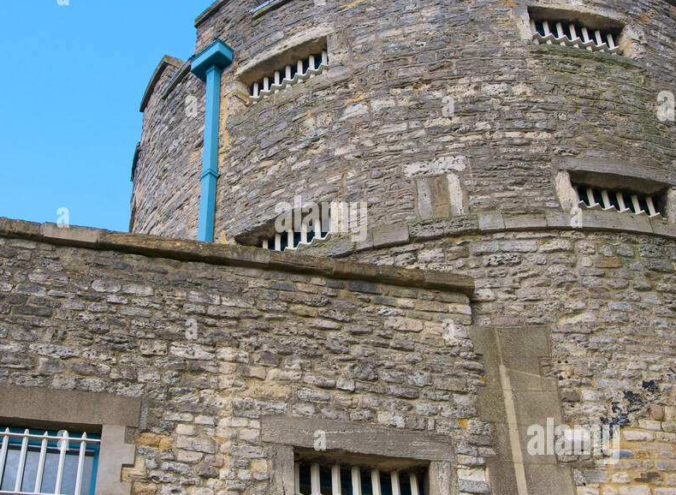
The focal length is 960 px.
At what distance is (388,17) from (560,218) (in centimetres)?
337

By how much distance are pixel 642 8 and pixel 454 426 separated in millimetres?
6224

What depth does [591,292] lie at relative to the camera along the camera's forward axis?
7.82 m

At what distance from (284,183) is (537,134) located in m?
2.52

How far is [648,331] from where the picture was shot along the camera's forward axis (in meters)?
7.60

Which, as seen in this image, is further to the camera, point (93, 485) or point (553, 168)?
point (553, 168)

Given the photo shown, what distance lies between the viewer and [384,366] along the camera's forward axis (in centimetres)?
697

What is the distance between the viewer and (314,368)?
22.4 ft

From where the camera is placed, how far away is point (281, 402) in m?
6.60

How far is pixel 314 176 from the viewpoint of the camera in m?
9.48

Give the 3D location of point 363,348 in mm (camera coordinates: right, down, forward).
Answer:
(184, 741, 7027)

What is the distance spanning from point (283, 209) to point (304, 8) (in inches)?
111

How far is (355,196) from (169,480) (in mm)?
3802

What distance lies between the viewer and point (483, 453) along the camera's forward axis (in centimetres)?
669

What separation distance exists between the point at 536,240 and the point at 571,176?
1.04 meters

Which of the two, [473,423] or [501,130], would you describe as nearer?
[473,423]

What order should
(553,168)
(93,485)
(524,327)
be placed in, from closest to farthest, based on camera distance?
1. (93,485)
2. (524,327)
3. (553,168)

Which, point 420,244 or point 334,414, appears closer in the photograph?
point 334,414

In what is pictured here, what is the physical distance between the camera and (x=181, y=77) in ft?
39.7

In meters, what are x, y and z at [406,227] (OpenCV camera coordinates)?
(0.61, -0.18, 8.57)

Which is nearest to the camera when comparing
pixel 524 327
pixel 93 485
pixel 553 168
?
pixel 93 485

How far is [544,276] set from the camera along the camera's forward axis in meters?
7.97

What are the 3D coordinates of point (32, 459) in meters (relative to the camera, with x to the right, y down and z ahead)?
(-1.95, 1.35, 6.09)
